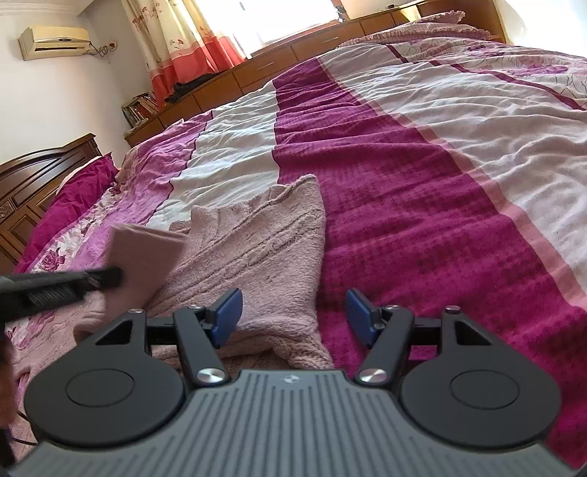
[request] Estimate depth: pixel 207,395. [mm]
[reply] 48
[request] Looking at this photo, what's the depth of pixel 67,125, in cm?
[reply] 142.2
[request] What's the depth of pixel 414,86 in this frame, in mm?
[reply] 413
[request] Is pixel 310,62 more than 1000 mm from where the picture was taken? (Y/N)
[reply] N.
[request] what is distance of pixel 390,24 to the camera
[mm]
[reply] 1643
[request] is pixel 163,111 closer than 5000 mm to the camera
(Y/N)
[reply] Y.
